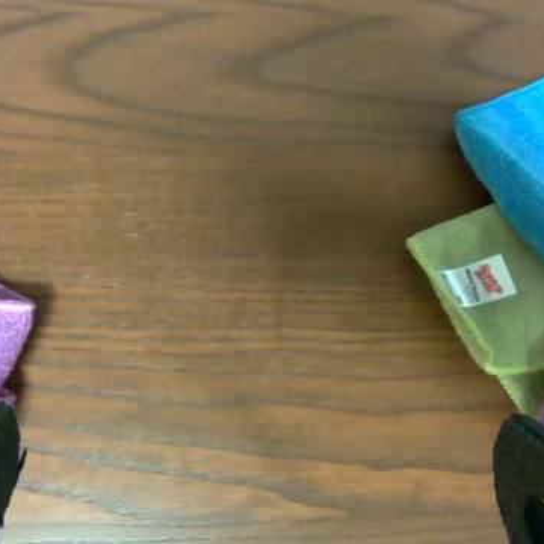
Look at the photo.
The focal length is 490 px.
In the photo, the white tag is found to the right of the gripper.
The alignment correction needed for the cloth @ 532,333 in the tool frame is 0.137 m to the right and 0.057 m down.
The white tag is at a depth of 0.245 m.
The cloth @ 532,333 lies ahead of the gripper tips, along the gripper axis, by 0.136 m.
